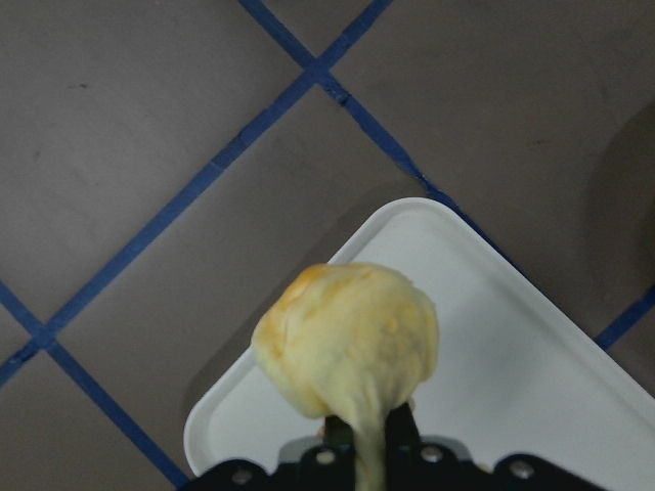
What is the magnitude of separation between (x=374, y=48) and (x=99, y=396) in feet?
0.897

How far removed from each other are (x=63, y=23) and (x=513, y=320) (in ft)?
1.078

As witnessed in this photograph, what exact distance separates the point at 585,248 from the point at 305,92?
0.192 metres

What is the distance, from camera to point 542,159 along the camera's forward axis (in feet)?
0.930

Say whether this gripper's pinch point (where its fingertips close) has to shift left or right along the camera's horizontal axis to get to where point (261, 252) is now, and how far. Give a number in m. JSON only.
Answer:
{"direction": "left", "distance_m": 0.053}

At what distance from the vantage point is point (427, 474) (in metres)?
0.106

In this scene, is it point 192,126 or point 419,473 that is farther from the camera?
point 192,126

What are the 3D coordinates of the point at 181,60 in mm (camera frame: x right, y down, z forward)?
(-90, -113, 290)

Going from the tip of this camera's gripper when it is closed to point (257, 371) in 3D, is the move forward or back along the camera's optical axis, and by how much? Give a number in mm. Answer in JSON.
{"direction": "forward", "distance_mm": 132}

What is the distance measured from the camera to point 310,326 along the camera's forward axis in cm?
15.7

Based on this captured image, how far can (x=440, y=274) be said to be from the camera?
28.5 centimetres

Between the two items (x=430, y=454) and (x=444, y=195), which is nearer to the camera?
(x=430, y=454)

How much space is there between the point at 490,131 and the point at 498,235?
0.063 metres

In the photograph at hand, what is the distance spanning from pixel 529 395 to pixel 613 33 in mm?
221

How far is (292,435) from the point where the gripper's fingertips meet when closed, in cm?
14.9

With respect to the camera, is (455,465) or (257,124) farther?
(257,124)

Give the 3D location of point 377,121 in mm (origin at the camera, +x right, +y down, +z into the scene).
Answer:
(29, -75, 287)

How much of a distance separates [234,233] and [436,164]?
129mm

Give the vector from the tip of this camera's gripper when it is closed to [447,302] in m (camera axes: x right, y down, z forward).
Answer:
(0.059, -0.024, 0.126)

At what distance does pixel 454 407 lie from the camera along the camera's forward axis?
0.287m

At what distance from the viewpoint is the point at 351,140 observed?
287mm

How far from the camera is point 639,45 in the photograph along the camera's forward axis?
279 mm

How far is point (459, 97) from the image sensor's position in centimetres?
28.4

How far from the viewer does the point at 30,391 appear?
0.300 meters

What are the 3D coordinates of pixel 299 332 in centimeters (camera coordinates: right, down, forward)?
(-1.0, 2.9, 15.8)
